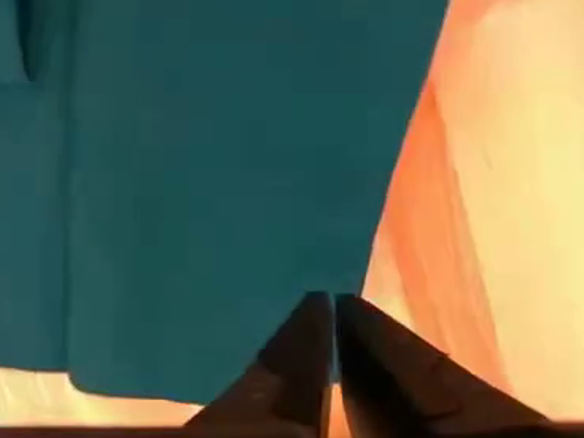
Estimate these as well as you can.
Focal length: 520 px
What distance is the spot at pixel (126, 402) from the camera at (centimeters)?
~22.0 centimeters
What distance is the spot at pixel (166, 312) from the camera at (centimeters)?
~20.2 centimeters
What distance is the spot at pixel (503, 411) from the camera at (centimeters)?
~6.0 centimeters
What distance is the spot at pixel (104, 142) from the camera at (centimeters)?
~18.0 centimeters
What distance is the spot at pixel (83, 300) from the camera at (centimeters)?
~20.1 centimeters
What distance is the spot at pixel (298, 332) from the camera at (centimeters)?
~8.3 centimeters
